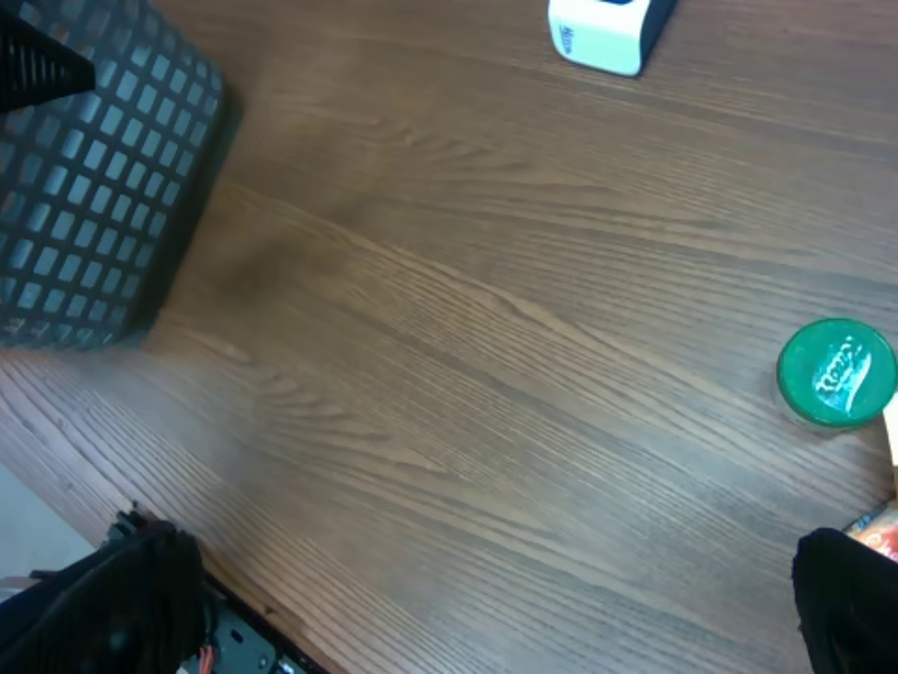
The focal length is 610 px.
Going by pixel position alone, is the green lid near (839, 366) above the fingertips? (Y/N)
Y
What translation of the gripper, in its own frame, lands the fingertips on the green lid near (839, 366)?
right by 19.7 centimetres; down by 9.7 centimetres; forward by 25.1 centimetres
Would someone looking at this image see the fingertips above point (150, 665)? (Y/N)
Y
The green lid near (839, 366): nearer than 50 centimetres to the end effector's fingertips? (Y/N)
Y
